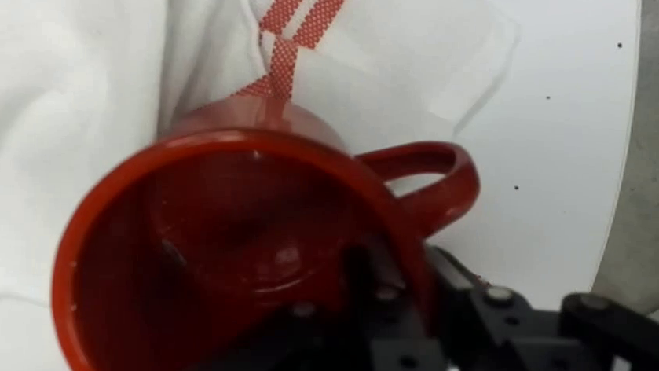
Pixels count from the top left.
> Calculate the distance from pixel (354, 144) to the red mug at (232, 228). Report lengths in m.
0.061 m
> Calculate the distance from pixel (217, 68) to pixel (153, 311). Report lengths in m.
0.090 m
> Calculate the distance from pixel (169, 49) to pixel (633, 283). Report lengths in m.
1.433 m
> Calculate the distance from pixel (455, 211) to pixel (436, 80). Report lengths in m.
0.093 m
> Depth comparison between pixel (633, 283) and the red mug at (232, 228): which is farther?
Pixel (633, 283)
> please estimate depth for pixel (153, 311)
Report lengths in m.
0.186 m
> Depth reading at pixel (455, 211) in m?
0.162 m
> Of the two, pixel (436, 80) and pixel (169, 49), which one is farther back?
Pixel (436, 80)
